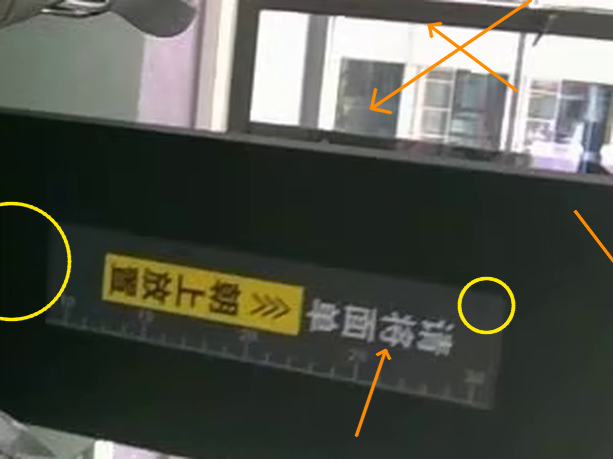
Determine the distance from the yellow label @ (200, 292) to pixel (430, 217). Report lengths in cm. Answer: Approximately 10.1 centimeters.
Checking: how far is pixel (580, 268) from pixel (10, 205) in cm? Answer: They're about 23.9 centimeters apart.
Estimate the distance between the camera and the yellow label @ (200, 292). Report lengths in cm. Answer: Approximately 35.5 centimeters.
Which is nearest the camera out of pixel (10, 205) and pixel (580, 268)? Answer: Pixel (580, 268), it seems.
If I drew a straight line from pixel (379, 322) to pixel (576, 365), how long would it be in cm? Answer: Best guess: 7.6 centimeters.
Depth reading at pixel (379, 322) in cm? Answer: 33.9 centimeters.
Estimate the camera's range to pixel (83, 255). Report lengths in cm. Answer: It's roughly 36.6 centimeters from the lens.
